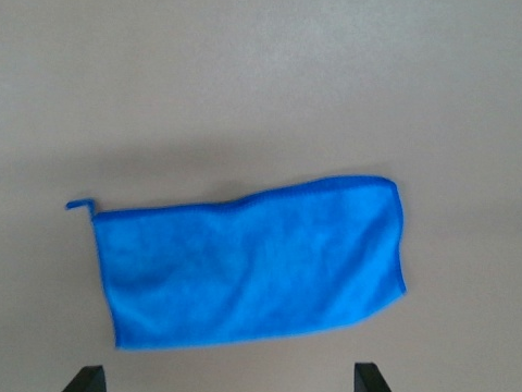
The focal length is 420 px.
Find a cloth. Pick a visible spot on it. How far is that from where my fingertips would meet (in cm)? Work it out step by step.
Where the fingertips would meet: pixel (230, 371), depth ≈ 16.4 cm
Cloth: pixel (300, 259), depth ≈ 39.7 cm
Forward = object depth − fingertip depth = 39.7 − 16.4 = 23.3 cm
Right of the fingertips ≈ 5.1 cm
Down from the fingertips ≈ -2.1 cm
Distance = √(forward² + right² + down²) = √(23.3² + 5.1² + (-2.1)²) = 23.9 cm
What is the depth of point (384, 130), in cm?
36.4
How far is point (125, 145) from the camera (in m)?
0.370
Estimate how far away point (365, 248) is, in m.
0.391
